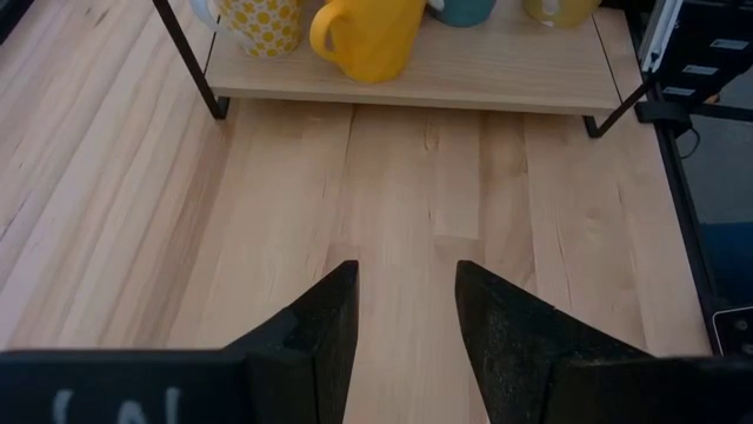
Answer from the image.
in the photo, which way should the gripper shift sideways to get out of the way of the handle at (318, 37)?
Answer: Right
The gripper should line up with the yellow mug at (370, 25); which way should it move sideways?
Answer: Left
